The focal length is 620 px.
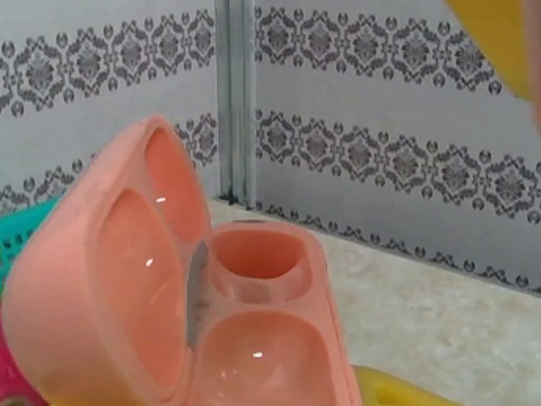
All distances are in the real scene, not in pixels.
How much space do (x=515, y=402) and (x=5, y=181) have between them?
1.570ft

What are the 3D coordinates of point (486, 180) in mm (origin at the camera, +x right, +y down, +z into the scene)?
(235, -25, 676)

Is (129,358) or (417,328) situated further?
(417,328)

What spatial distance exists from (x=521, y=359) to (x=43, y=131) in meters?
0.48

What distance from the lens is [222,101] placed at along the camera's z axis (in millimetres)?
816

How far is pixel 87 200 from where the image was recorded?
64 mm

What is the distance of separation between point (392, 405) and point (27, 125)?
574mm

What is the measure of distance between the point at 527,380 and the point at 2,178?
490mm

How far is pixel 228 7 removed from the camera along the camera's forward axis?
0.76 metres

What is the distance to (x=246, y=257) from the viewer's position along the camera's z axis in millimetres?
103

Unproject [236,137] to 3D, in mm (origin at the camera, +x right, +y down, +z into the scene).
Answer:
(-46, -88, 832)

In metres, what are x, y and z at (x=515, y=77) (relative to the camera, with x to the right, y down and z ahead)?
(0.028, -0.014, 0.071)

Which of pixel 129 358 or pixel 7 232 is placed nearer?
pixel 129 358

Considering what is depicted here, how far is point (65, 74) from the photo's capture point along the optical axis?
607 mm

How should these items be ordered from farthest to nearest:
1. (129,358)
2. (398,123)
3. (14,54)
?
(398,123) > (14,54) > (129,358)

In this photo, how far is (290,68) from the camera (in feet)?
2.53

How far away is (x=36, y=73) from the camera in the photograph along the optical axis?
1.900ft

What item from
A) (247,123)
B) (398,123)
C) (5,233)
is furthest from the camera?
(247,123)

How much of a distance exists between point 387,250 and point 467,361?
0.27 meters

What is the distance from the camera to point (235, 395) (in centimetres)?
6.9

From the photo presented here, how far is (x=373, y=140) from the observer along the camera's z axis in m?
0.74

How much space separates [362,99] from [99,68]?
302mm
